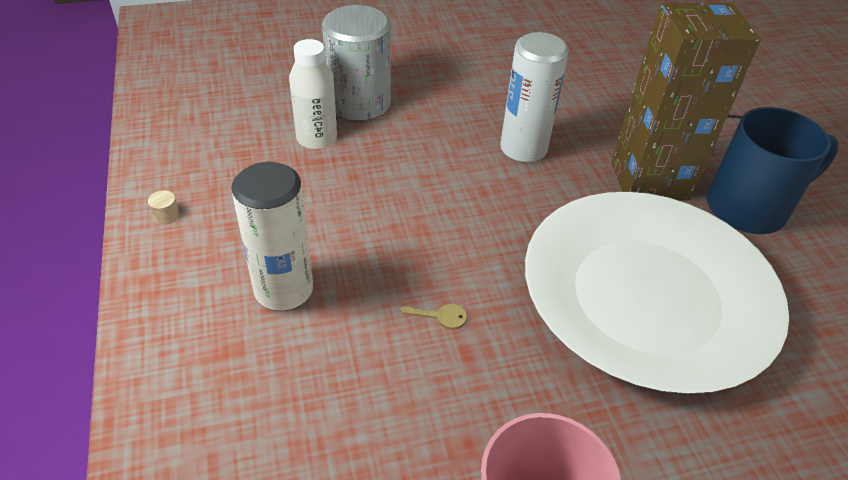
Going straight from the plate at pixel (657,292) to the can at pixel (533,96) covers 23 cm.
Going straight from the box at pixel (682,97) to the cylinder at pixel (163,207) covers 50 cm.
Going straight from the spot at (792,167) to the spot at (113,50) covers 195 cm.
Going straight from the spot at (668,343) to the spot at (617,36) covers 52 cm.
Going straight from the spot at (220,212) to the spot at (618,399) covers 42 cm.
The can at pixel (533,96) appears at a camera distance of 71 cm.
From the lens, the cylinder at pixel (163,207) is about 67 cm away.
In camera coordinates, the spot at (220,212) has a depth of 70 cm.
